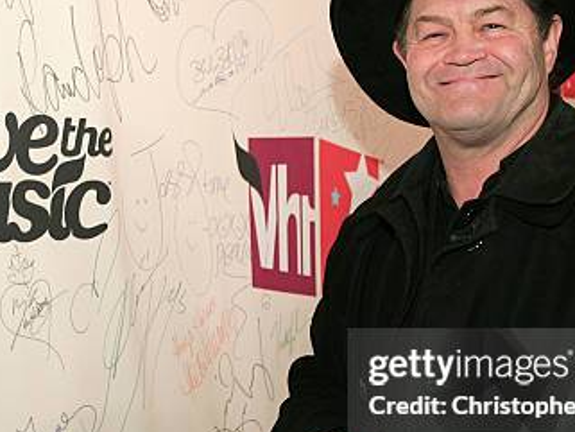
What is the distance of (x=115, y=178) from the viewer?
2152 millimetres

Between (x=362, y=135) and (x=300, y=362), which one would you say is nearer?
(x=300, y=362)

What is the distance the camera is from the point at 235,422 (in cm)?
248

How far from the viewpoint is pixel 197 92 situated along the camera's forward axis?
2401 millimetres

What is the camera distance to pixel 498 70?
4.90 ft

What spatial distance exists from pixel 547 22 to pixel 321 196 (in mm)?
1258

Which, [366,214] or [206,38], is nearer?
[366,214]

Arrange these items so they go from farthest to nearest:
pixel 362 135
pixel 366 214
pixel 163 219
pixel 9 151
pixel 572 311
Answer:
pixel 362 135, pixel 163 219, pixel 9 151, pixel 366 214, pixel 572 311

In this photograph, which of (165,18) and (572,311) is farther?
(165,18)

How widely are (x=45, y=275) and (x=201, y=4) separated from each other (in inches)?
31.1

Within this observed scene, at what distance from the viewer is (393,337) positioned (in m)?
1.48

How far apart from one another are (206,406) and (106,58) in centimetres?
82

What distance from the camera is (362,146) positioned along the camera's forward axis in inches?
120

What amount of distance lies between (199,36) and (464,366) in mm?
1263

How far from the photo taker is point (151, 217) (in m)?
2.24

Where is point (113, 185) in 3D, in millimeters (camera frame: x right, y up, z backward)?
(-359, 63, -2146)

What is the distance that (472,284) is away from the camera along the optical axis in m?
1.41

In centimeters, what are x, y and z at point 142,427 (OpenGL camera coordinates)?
(-31, -45, -220)

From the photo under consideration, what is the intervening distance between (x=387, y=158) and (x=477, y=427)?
185cm

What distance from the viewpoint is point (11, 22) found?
195 cm

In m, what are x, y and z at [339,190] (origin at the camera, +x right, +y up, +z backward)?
(0.14, 0.07, -2.91)

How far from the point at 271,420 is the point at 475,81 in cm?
137

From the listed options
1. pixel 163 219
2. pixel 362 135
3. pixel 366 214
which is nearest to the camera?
pixel 366 214
